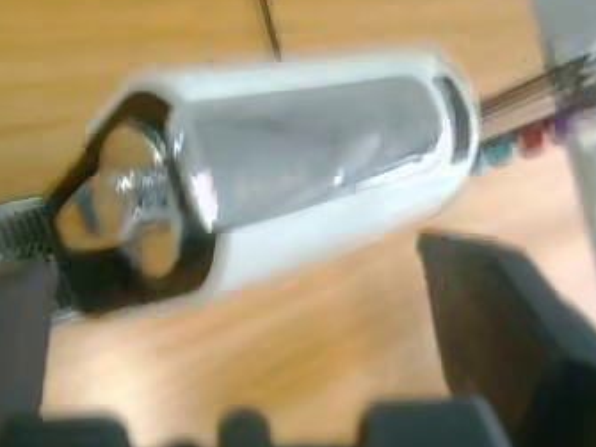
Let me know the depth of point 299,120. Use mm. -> 232 millimeters.
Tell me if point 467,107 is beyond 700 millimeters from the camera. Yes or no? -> No.
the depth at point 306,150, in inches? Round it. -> 9 inches.
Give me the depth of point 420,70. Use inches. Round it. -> 12 inches.
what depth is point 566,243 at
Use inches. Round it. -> 35 inches.
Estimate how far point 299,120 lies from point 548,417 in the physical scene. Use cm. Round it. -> 17 centimeters.
